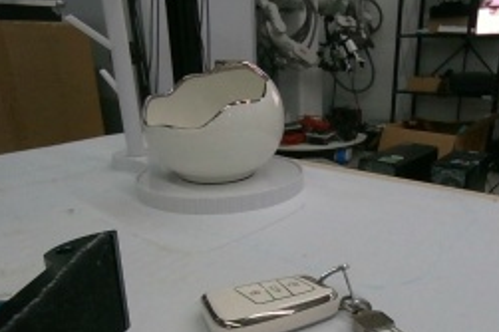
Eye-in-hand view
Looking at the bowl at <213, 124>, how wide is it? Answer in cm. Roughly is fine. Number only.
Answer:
13
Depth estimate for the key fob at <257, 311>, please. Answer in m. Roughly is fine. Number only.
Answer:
0.21
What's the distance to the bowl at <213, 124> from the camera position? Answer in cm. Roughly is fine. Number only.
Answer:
36
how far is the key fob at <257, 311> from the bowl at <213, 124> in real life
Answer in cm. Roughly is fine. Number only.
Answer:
20
